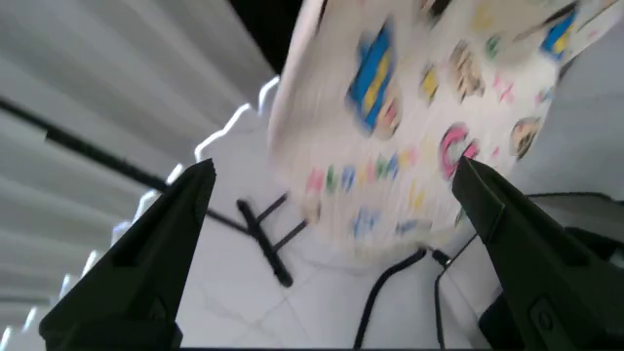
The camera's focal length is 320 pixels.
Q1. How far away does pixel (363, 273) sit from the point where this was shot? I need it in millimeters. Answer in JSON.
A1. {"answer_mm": 989}

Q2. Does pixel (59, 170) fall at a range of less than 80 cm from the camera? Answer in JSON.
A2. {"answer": false}

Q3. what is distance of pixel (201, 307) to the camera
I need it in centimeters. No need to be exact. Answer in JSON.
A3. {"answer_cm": 116}

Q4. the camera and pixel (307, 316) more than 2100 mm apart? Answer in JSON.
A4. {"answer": false}

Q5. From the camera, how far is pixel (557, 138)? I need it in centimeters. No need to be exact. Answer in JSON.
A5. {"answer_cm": 91}

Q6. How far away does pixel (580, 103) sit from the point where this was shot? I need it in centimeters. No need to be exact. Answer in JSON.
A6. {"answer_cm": 93}

